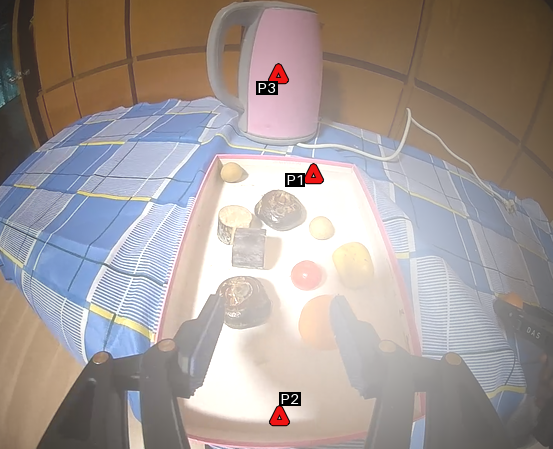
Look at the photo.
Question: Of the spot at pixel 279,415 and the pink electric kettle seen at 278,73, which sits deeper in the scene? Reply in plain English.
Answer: That would be the pink electric kettle seen at 278,73.

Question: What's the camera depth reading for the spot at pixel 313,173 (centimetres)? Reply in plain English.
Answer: Somewhere near 31.2 cm.

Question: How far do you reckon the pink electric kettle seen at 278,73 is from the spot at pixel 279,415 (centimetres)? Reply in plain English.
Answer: Around 39.9 cm, point to point.

